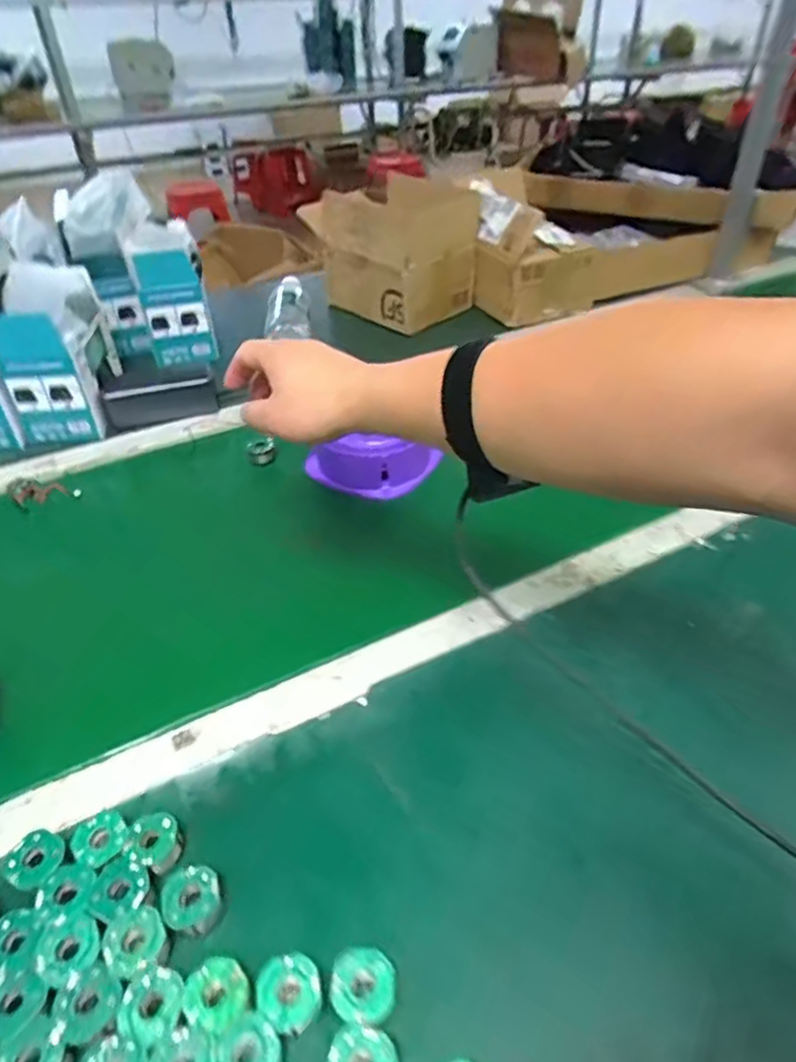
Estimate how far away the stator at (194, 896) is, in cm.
35.8
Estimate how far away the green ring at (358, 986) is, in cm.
32.5
